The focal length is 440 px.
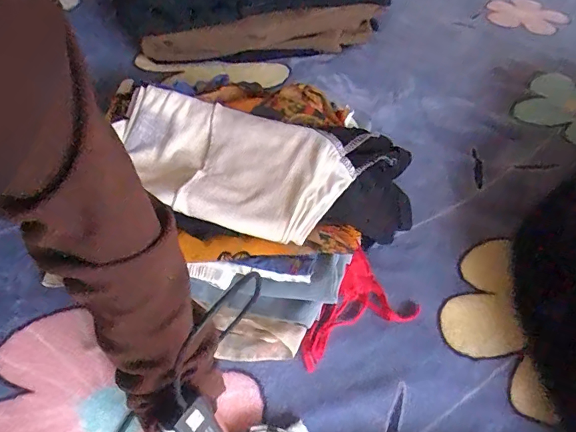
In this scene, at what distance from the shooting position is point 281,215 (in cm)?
39.1

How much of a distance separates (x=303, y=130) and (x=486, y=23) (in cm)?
56.8

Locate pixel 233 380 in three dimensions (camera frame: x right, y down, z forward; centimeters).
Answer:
(-5.0, 15.2, 40.1)

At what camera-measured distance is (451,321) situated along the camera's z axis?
0.41 meters

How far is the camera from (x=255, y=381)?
0.40m

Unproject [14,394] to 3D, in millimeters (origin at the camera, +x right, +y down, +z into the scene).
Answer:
(-234, 152, 371)

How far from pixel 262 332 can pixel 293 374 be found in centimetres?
4.7

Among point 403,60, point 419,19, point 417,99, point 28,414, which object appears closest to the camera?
point 28,414

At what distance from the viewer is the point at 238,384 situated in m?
0.40

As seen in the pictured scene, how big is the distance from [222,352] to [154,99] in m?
0.27

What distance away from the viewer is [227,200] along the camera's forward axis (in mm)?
396

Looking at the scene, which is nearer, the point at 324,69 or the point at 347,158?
the point at 347,158

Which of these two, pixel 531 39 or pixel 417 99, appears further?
pixel 531 39

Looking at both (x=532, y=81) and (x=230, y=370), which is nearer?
(x=230, y=370)

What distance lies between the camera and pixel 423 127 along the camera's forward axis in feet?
2.00

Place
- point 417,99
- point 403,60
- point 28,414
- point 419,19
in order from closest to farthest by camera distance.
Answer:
point 28,414, point 417,99, point 403,60, point 419,19

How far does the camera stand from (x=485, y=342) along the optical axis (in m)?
0.40

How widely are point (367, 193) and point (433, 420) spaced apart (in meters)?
0.21

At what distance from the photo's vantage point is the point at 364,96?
2.125 ft

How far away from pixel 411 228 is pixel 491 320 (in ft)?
0.41

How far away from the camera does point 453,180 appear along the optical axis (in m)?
0.54

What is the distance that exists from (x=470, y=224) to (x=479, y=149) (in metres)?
0.13

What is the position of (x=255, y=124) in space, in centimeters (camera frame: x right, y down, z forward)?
(-3.5, -9.8, 46.4)
